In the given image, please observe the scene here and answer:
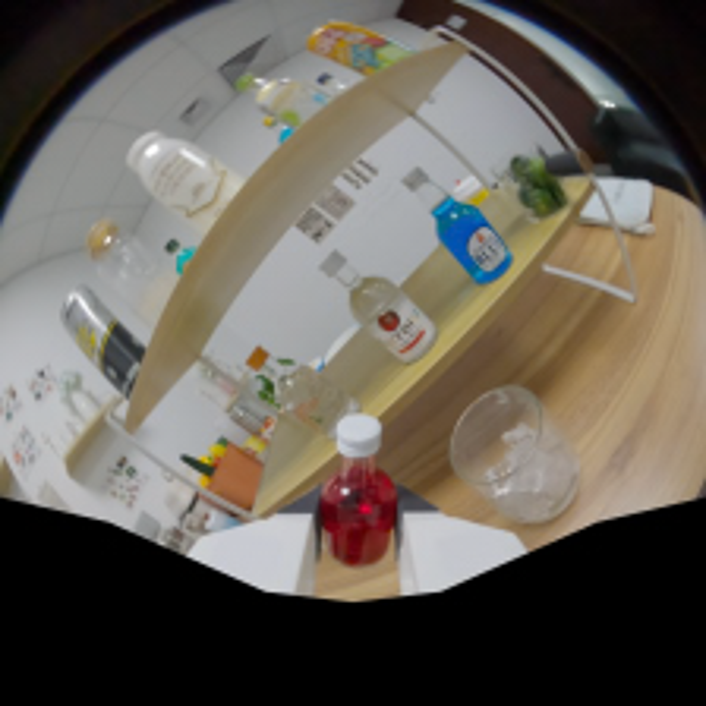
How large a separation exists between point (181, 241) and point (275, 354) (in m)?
1.226

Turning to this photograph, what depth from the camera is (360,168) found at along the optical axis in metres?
1.625

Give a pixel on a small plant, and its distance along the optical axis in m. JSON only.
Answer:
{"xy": [540, 187], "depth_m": 0.142}

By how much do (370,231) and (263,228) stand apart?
5.853 feet

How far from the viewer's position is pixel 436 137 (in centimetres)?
26.9

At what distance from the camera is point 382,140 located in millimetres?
1534

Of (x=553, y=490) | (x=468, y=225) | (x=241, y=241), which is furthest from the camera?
(x=241, y=241)

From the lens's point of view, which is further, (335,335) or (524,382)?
(335,335)

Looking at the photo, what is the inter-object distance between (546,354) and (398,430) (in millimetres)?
255

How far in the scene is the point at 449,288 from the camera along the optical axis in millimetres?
235

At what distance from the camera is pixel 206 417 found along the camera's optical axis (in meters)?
1.223

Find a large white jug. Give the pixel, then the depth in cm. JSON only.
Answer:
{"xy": [174, 171], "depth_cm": 12.7}

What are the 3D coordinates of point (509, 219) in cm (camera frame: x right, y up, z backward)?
(15.6, 13.6, -21.8)

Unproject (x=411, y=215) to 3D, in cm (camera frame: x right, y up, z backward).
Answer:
(41.8, 100.2, -177.6)

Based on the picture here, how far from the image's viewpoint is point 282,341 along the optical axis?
6.813 ft

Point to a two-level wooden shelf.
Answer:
(316, 190)

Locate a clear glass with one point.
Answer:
(512,458)

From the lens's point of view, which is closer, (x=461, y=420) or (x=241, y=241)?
(x=461, y=420)

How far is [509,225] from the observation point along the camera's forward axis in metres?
0.210

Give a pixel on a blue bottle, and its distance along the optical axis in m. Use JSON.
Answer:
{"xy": [471, 237], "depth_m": 0.164}

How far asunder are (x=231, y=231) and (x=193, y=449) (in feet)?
3.892

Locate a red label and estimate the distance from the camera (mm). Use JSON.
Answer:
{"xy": [395, 323], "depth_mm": 185}

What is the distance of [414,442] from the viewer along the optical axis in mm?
379
